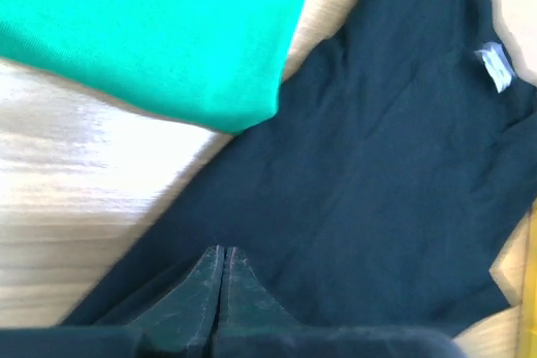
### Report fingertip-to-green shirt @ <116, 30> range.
9.9 cm.

